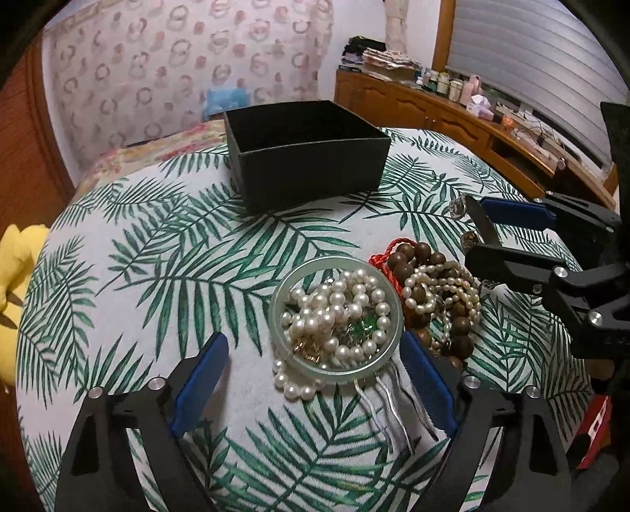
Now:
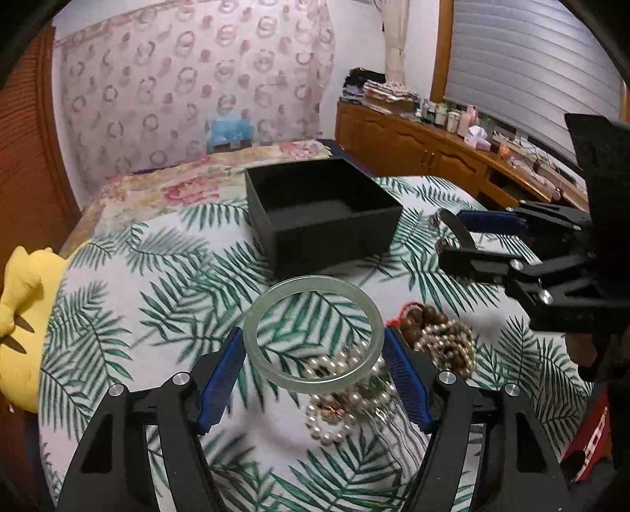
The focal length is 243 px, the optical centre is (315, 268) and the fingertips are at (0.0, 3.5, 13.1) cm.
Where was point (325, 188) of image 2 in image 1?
[309, 127]
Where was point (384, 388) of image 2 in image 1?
[368, 335]
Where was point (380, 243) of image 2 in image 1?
[368, 180]
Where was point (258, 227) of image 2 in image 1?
[234, 164]
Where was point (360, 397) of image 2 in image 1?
[337, 343]
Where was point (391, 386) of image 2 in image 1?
[378, 333]
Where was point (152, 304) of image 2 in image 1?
[122, 249]
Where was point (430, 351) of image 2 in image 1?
[424, 291]
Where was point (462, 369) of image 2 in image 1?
[464, 319]
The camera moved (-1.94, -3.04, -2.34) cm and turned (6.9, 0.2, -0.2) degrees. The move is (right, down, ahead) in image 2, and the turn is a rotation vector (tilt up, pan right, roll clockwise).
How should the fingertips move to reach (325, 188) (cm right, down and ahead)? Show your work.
Match in image 1: (309, 127)
Lens distortion: too large to triangulate
Estimated depth: about 30.6 cm
Right of the camera: about 1.4 cm
Down from the camera: about -10.5 cm
From the fingertips = (right, down, depth) - fingertips = (1.4, -10.5, 30.6) - (0.0, 3.5, 13.1) = (1.4, -14.0, 17.5) cm
If I closed now, would that point be between the fingertips? no
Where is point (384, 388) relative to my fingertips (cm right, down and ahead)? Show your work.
Match in image 1: (368, 335)
Lens distortion: too large to triangulate
Estimated depth: about 13.9 cm
Right of the camera: about 4.5 cm
Down from the camera: about 7.8 cm
From the fingertips = (right, down, depth) - fingertips = (4.5, 7.8, 13.9) - (0.0, 3.5, 13.1) = (4.5, 4.3, 0.8) cm
If I closed now, would that point be between the fingertips? no
